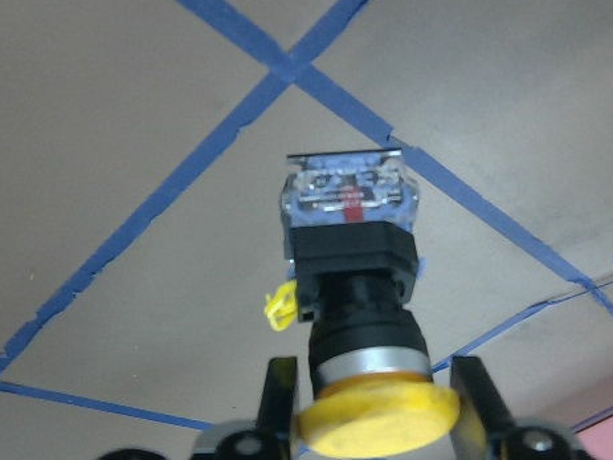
- the spot at pixel (388, 401) or the spot at pixel (534, 415) in front: spot at pixel (388, 401)
- distance between the spot at pixel (237, 440) and the spot at pixel (388, 401) (centimetres): 4
- distance camera to the spot at pixel (74, 404) (centimetres): 37
- estimated 3D distance, the spot at pixel (74, 404) to the spot at pixel (596, 121) (centimetres): 32
- closer: the spot at pixel (237, 440) or the spot at pixel (596, 121): spot at pixel (237, 440)
